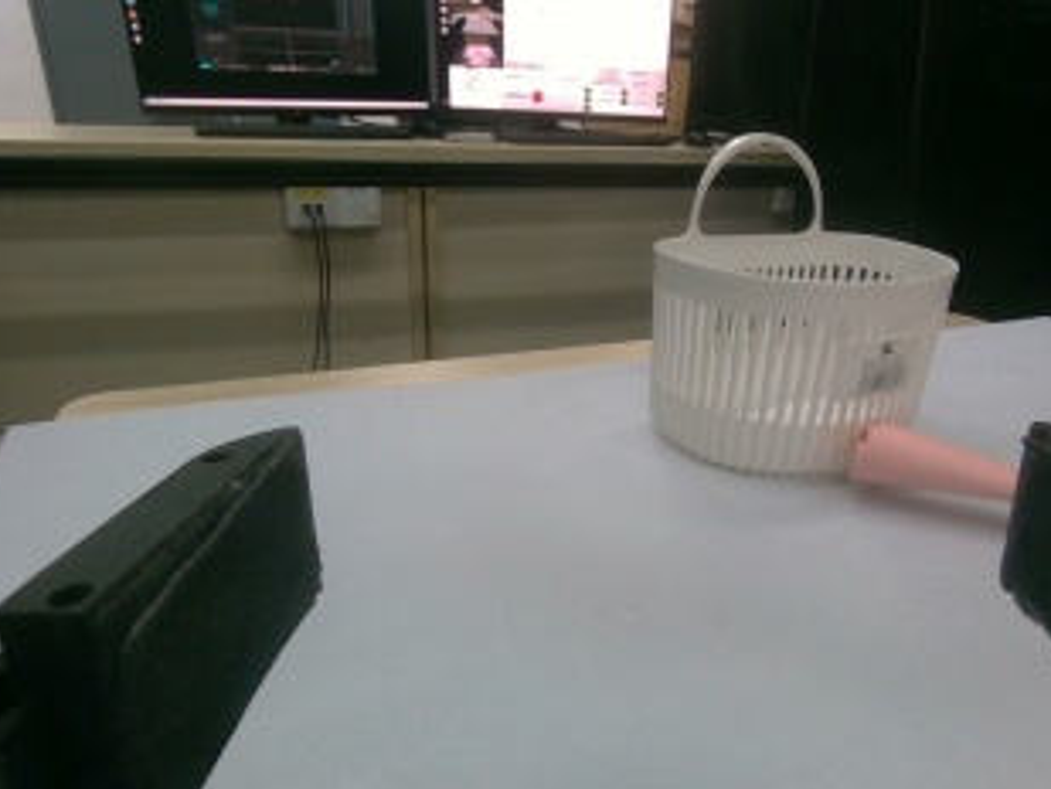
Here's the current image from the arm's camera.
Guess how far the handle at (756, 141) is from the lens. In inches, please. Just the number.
15.6
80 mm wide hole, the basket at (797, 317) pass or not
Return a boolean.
false
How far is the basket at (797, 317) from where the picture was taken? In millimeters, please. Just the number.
328
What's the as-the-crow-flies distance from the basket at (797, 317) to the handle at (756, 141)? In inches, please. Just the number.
4.9
